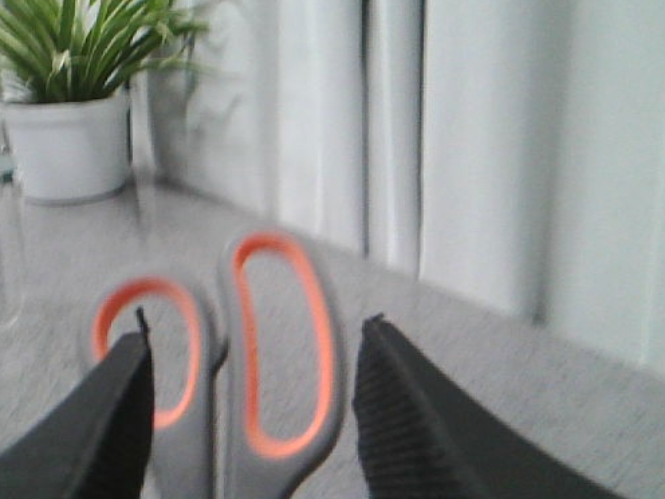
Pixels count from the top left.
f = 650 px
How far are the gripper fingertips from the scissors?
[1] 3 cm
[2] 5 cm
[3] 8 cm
[1]
